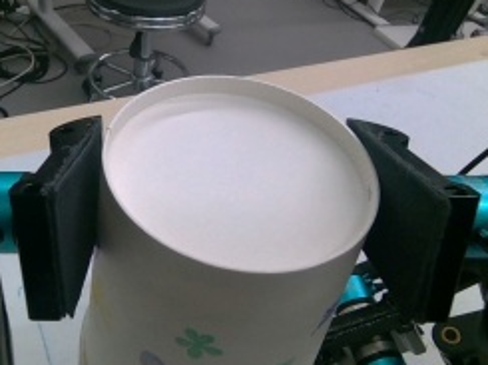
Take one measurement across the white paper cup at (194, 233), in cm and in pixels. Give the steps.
True size ≈ 4.8 cm
Opposite edges: (101, 223), (358, 253)
Size in the image = sqrt((358 - 101)^2 + (253 - 223)^2) = 259 px
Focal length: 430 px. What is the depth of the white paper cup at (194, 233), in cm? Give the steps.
Depth = focal length * true size / size in the image = 430 * 4.8 / 259 = 8.0 cm
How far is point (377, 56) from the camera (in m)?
0.593
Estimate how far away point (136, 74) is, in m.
1.282
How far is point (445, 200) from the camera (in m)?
0.070
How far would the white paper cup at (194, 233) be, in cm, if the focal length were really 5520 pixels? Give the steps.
Depth = focal length * true size / size in the image = 5520 * 4.8 / 259 = 102.3 cm
